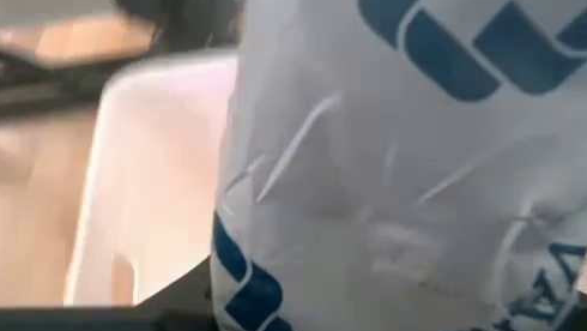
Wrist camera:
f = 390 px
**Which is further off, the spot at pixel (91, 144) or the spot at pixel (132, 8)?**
spot at pixel (91, 144)

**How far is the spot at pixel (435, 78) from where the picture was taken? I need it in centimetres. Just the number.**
5.4

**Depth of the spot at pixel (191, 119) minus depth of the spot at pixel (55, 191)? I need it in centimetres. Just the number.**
-19.0

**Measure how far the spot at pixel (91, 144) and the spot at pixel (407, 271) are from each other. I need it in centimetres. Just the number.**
53.4

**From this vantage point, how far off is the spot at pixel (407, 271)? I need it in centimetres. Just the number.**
6.0

